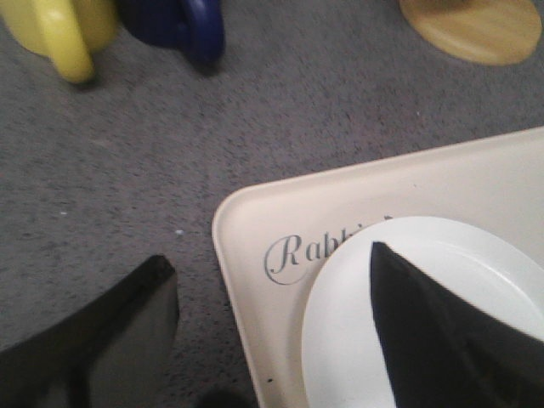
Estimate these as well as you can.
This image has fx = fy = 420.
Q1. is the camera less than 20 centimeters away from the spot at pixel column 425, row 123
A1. No

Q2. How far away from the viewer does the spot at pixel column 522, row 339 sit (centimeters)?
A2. Approx. 7.2 centimeters

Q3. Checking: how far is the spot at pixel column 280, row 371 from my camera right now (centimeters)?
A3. Approx. 24.6 centimeters

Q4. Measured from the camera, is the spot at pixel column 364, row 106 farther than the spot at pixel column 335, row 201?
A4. Yes

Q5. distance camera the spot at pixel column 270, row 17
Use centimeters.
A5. Approx. 42.8 centimeters

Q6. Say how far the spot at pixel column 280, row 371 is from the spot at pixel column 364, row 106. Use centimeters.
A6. Approx. 23.5 centimeters

